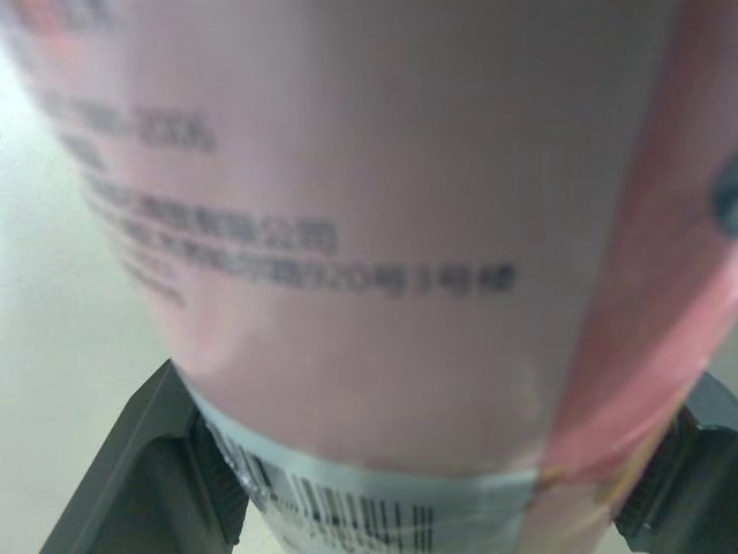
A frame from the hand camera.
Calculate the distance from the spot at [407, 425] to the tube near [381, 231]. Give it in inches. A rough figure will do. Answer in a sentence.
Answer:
It's about 1 inch.
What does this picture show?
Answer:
A pink printed container is seen very close up between the dark fingers of a gripper, with a pale surface behind it.
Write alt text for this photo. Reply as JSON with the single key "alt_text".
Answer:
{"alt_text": "Blurry close-up of a pink container with dark printed text and a barcode, between two black gripper fingers"}
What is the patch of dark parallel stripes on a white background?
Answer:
A barcode
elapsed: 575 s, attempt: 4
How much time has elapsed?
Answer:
The elapsed time is 575 s.
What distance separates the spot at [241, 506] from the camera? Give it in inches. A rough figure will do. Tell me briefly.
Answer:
3 inches from the camera.
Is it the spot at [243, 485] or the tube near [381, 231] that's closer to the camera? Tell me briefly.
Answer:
Should be the tube near [381, 231].
